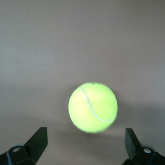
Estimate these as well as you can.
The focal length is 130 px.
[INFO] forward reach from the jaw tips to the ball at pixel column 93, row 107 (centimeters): 1.0
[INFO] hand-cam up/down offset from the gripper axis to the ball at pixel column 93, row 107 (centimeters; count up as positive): 2.7
